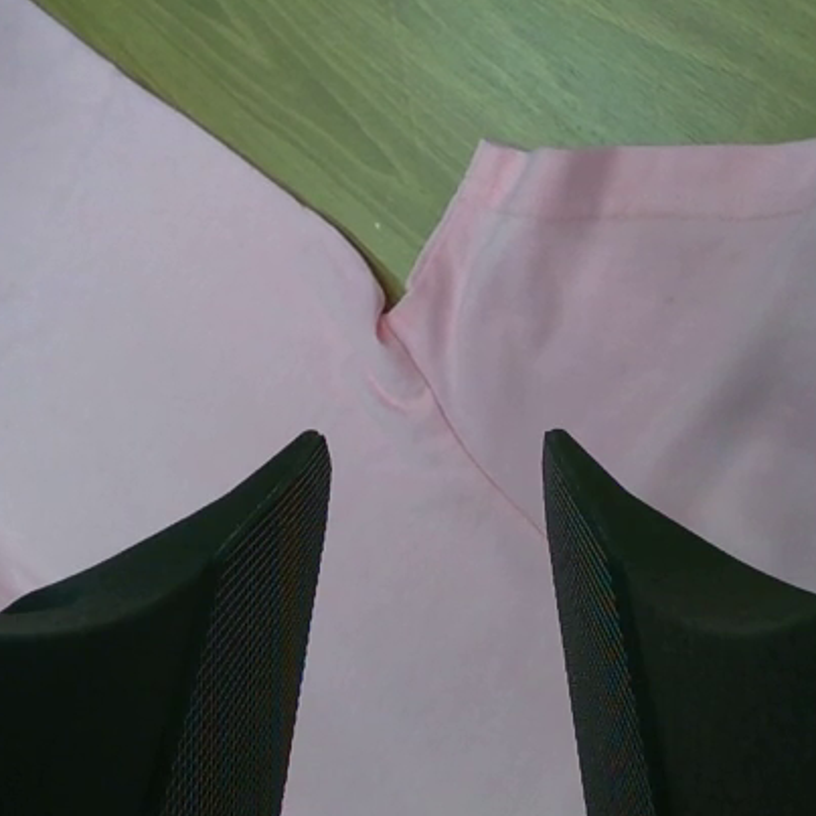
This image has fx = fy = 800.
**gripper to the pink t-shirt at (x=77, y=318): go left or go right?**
left

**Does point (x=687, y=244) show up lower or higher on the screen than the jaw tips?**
higher

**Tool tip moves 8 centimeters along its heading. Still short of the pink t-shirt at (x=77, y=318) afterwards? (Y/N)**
Y

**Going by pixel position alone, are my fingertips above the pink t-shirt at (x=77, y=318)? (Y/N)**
N

